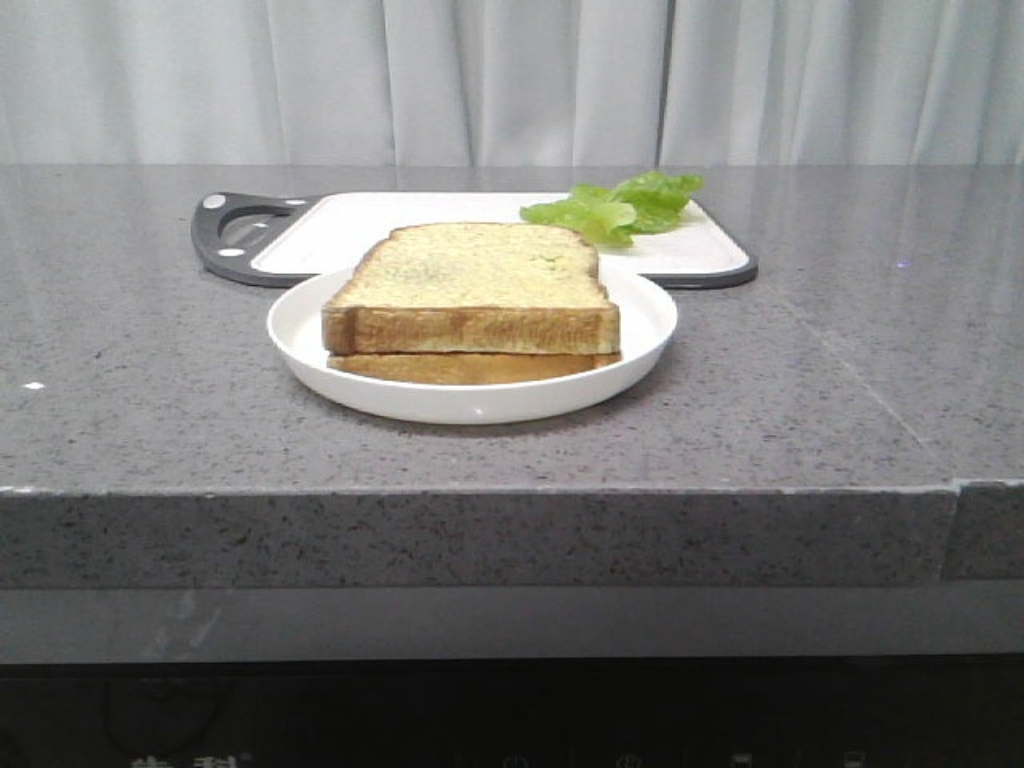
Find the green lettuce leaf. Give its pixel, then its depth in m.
(650, 200), 0.547 m
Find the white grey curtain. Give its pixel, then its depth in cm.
(85, 84), 81.9 cm
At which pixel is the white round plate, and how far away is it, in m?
(295, 309), 0.377 m
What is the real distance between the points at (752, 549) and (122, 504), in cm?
21.1
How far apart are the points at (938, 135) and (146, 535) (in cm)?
86.7
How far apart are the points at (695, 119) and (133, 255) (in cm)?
63.7
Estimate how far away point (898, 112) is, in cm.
85.3
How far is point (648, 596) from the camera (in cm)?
30.0
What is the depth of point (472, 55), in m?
0.842
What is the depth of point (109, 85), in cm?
82.6
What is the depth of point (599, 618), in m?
0.304
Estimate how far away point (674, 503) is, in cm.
26.0
